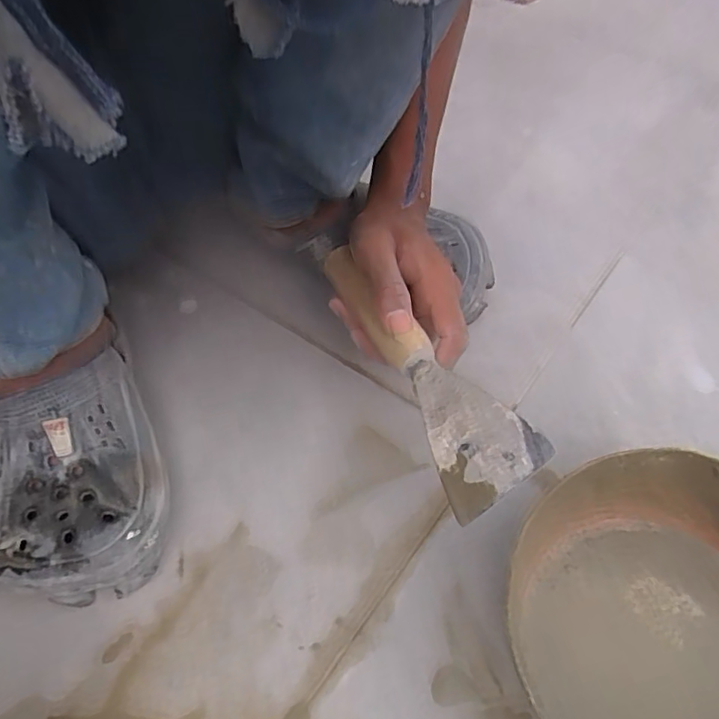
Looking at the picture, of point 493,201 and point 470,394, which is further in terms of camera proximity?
point 493,201

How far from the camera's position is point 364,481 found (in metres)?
0.379

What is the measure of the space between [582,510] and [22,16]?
34.0 centimetres

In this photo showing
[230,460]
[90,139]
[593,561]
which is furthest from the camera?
[230,460]

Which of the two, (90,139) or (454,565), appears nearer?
(90,139)

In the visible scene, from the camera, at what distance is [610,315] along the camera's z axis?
455 mm

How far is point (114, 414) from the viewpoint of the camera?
0.364 m

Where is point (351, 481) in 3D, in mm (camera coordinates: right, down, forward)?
(-4, 88, 380)

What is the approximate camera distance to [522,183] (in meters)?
0.563

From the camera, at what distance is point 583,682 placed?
0.946 ft

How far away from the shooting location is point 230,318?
1.561 feet

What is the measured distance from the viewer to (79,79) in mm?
172

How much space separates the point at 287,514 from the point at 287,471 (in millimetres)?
31

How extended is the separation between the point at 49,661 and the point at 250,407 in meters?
0.198

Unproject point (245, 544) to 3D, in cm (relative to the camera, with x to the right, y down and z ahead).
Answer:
(-7.3, 12.2, 35.5)

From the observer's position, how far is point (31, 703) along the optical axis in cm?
30.6

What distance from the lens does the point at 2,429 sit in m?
0.355

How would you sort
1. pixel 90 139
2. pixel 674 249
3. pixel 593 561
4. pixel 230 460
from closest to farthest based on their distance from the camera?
pixel 90 139 → pixel 593 561 → pixel 230 460 → pixel 674 249

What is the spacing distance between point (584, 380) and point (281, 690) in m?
0.305

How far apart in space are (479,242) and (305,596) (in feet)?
0.977

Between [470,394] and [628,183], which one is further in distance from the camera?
[628,183]

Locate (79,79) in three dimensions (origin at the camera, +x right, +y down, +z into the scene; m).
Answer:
(-0.079, -0.079, 0.171)

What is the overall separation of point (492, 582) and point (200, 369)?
0.271m
